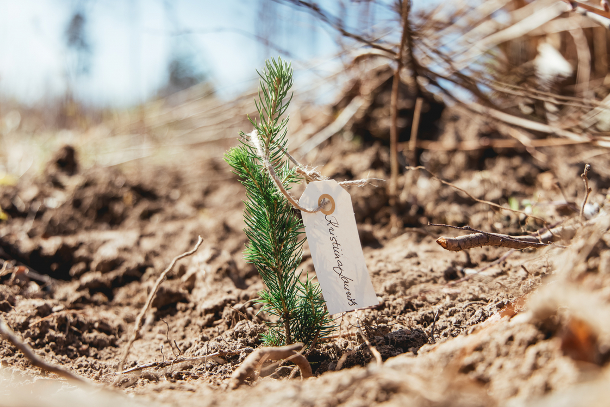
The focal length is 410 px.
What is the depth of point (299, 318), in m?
0.301
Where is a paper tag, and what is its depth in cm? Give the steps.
Pixel: (336, 248)
Edges: (318, 181), (351, 309)
Size in the image = √((351 - 318)² + (309 - 181)²) = 132 px
Real size ≈ 9.8 cm
Distance from the camera = focal length × real size / size in the image = 410 × 9.8 / 132 = 30.4 cm
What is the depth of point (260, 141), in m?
0.287
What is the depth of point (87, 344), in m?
0.381
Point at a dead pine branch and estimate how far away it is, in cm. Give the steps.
Pixel: (503, 239)
Edges: (436, 241), (573, 235)
Size in the image = √((573 - 436)² + (241 - 235)²) = 137 px
Real size ≈ 9.7 cm
Distance from the camera = focal length × real size / size in the image = 410 × 9.7 / 137 = 29.0 cm
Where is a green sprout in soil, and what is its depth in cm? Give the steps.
Pixel: (276, 219)
Edges: (266, 63), (293, 341)
Size in the image = √((293 - 266)² + (341 - 63)²) = 279 px
Real size ≈ 20.3 cm
Distance from the camera = focal length × real size / size in the image = 410 × 20.3 / 279 = 29.8 cm
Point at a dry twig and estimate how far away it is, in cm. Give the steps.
Pixel: (473, 197)
Edges: (408, 166), (546, 224)
Size in the image = √((546 - 408)² + (224 - 166)²) = 150 px
Real size ≈ 12.5 cm
Distance from the camera = focal length × real size / size in the image = 410 × 12.5 / 150 = 34.2 cm
